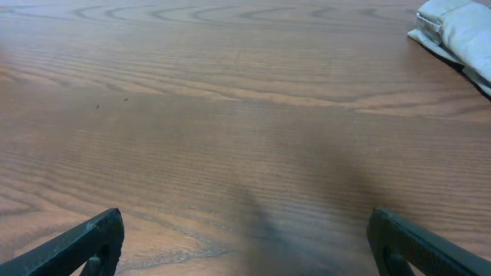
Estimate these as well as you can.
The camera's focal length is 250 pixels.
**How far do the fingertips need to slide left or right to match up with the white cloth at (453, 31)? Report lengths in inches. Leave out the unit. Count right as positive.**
+10.5

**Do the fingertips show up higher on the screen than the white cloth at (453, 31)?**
nope

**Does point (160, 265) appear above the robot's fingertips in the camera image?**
nope

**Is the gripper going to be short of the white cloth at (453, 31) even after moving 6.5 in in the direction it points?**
yep

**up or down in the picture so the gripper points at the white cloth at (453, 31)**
up

